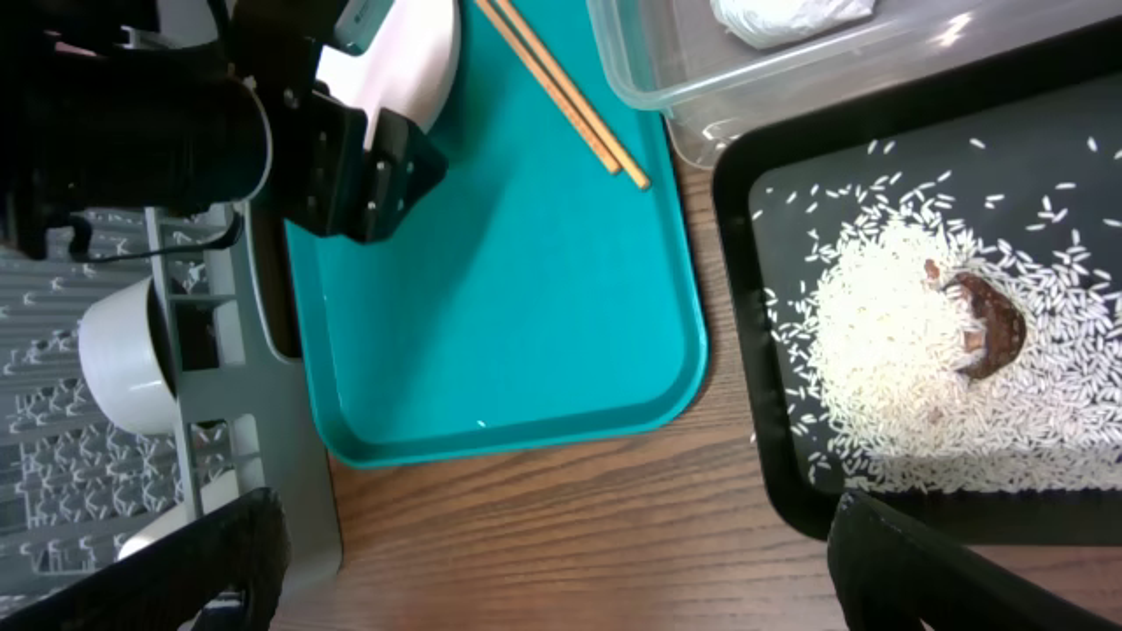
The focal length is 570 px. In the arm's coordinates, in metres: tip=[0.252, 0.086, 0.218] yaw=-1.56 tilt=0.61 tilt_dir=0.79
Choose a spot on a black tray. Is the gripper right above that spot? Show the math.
Black tray: at (1058, 517)
Spot straight below the gripper: (746, 381)
Error right in the picture ≈ 0.124 m
Error up in the picture ≈ -0.049 m
Picture right, in the arm's axes = (cos(yaw), sin(yaw)) = (cos(-1.56), sin(-1.56)) = (0.011, -1.000)
Picture up, in the arm's axes = (-sin(yaw), cos(yaw)) = (1.000, 0.011)
Move = error right × picture right + error up × picture up = 0.124 × (0.011, -1.000) + (-0.049) × (1.000, 0.011) = (-0.048, -0.125) m
Goal = tip + move = (0.252, 0.086) + (-0.048, -0.125) = (0.204, -0.039) m
Distance to move = √((-0.048)² + (-0.125)²) = 0.134 m
Lined up (within 0.02 m)? 0.134 ≥ 0.02, so no
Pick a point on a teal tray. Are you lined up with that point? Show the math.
Teal tray: at (504, 326)
Spot straight below the gripper: (746, 381)
Error right in the picture ≈ -0.152 m
Error up in the picture ≈ 0.025 m
Picture right, in the arm's axes = (cos(yaw), sin(yaw)) = (cos(-1.56), sin(-1.56)) = (0.011, -1.000)
Picture up, in the arm's axes = (-sin(yaw), cos(yaw)) = (1.000, 0.011)
Move = error right × picture right + error up × picture up = -0.152 × (0.011, -1.000) + 0.025 × (1.000, 0.011) = (0.023, 0.152) m
Goal = tip + move = (0.252, 0.086) + (0.023, 0.152) = (0.275, 0.238) m
Distance to move = √(0.023² + 0.152²) = 0.154 m
Lined up (within 0.02 m)? 0.154 ≥ 0.02, so no
